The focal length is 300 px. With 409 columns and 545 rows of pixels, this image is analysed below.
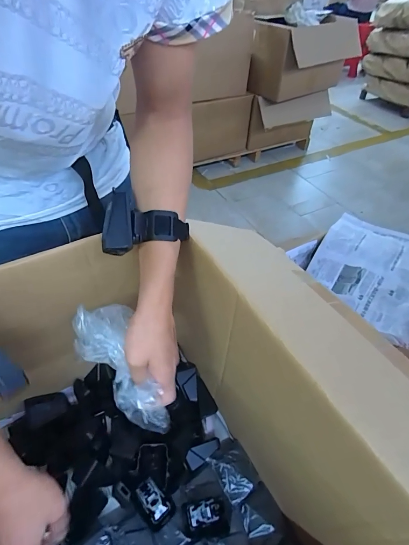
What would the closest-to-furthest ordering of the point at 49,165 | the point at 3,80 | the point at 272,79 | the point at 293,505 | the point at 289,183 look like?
the point at 3,80, the point at 49,165, the point at 293,505, the point at 272,79, the point at 289,183

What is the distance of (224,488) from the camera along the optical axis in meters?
0.464

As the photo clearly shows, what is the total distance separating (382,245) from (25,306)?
3.382ft

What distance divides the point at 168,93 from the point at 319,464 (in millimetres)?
419

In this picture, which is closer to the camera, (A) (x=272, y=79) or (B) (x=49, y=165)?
(B) (x=49, y=165)

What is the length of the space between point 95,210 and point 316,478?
44.8cm

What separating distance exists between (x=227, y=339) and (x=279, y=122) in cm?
187.2

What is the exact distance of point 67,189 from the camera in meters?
0.439

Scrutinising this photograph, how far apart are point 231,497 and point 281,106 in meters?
2.011

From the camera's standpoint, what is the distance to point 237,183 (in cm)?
205.7

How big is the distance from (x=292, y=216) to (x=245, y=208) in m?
0.286

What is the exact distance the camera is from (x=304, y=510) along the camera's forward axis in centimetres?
37.3

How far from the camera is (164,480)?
461 mm

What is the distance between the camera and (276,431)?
1.235ft

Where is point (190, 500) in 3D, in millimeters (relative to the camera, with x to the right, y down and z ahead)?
(-21, 336, 450)

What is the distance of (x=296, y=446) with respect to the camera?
1.128 feet

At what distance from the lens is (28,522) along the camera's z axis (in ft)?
1.008

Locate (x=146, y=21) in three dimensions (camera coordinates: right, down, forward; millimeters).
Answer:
(-45, -196, 238)

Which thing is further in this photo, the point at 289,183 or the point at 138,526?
the point at 289,183

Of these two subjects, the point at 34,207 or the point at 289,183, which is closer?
the point at 34,207

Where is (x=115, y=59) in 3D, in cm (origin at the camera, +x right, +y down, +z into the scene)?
(-7.3, -17.6, 25.1)

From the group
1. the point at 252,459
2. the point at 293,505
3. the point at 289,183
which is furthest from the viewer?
the point at 289,183

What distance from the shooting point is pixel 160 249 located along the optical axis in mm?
350
